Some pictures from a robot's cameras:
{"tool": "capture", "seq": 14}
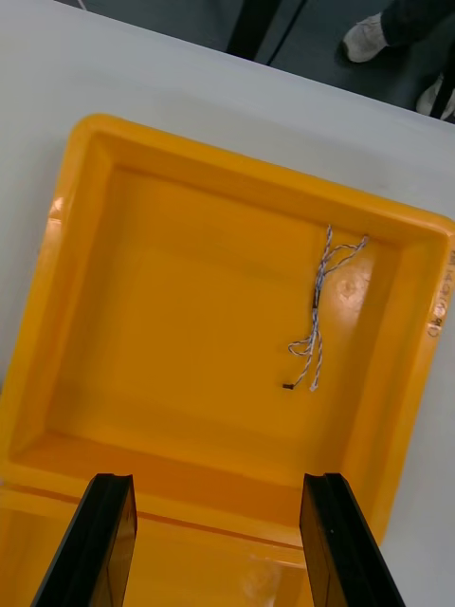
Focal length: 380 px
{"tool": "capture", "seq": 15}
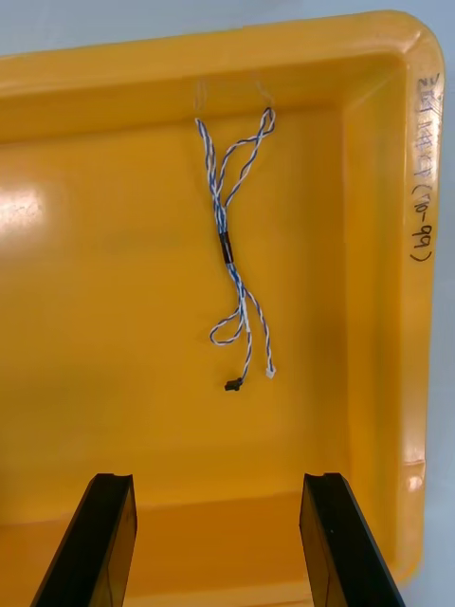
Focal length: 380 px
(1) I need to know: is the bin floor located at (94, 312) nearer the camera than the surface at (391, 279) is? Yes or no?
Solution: No
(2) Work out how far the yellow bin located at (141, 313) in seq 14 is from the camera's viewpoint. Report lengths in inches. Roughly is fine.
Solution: 14 in
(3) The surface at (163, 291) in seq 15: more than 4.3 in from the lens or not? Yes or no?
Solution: Yes
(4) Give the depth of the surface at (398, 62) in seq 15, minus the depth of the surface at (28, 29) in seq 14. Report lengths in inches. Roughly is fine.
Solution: -8 in
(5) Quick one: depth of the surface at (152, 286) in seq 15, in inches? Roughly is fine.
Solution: 9 in
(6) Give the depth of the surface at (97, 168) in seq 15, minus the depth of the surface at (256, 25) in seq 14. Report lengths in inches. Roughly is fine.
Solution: -7 in
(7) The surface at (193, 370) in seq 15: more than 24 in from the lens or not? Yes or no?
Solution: No
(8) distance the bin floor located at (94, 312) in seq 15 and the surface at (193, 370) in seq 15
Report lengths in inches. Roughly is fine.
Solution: 3 in
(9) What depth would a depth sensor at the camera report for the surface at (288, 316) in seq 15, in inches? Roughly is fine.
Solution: 10 in
